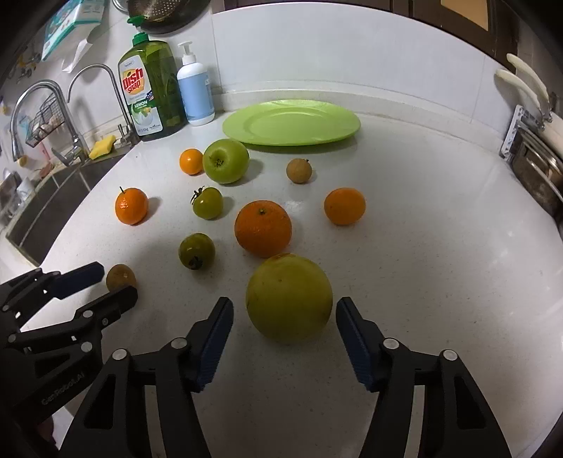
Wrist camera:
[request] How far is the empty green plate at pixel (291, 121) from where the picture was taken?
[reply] 0.332 m.
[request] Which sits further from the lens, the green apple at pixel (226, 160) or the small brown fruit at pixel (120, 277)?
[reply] The green apple.
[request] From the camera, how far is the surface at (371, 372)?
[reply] 0.062 m.
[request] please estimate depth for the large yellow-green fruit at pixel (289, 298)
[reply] 0.099 m.
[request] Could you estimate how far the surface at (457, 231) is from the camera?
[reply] 0.176 m.
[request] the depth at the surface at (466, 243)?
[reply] 0.166 m.
